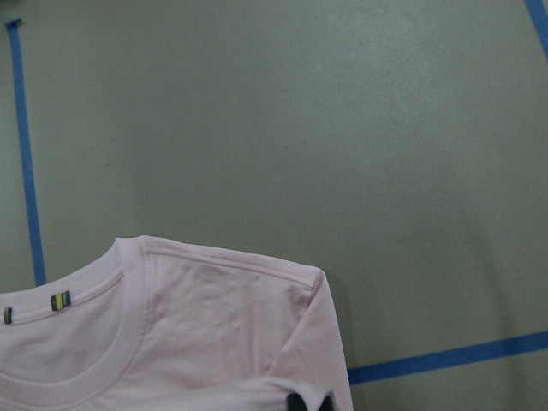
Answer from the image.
farther from camera: the spot at x=56, y=34 or the spot at x=518, y=378? The spot at x=56, y=34
Please determine whether the spot at x=115, y=349 is closer to the camera than the spot at x=531, y=254. (yes/no) No
What is the direct line distance between the spot at x=56, y=34 and the spot at x=115, y=349, in centimeters? 27 cm
Report the depth value at the spot at x=247, y=177. (Unit: centimeters) 29 cm
Distance of the spot at x=247, y=177 relative to the spot at x=308, y=344, in centimeters? 12 cm
I'd like the distance from the camera to the spot at x=229, y=356. (Unit: centimeters) 27 cm
What's the distance from my viewpoint to the spot at x=308, y=344, in centimeters? 25 cm
